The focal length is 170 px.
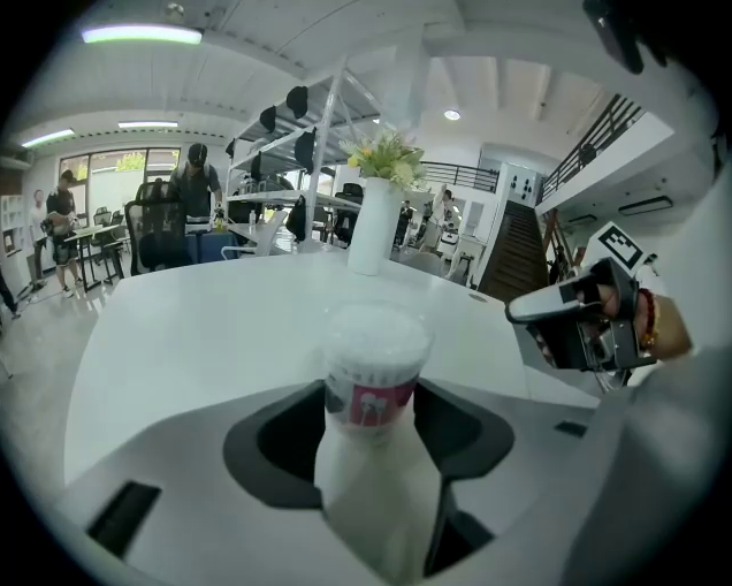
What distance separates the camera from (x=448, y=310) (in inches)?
12.97

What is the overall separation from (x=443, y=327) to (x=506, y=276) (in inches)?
129.17

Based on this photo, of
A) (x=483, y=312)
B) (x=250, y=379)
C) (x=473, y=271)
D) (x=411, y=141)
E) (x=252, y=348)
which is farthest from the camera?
(x=473, y=271)

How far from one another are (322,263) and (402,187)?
279 millimetres

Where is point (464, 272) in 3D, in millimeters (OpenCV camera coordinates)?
(1888, -404, 3060)

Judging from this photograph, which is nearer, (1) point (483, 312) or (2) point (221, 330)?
(2) point (221, 330)

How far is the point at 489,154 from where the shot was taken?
15.577 ft

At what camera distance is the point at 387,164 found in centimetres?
33.1

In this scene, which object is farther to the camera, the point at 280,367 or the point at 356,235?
the point at 356,235

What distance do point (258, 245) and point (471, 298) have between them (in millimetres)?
1396

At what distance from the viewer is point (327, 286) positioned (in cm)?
32.2

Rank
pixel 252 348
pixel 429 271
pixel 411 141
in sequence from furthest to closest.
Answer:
1. pixel 429 271
2. pixel 411 141
3. pixel 252 348

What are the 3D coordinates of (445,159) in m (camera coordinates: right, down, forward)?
(2.922, -4.922, 5.132)

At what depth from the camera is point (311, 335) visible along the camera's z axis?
0.186m

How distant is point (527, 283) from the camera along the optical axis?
239.6cm

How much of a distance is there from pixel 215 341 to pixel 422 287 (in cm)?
43.0

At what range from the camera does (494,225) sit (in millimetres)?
2126

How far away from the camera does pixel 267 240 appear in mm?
972

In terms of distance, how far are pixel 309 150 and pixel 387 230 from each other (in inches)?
33.02

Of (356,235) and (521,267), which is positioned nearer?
(356,235)

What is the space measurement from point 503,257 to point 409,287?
360.3 cm

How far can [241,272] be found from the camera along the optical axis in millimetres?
304

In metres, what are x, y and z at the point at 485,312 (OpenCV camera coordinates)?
(0.280, 0.045, 0.359)
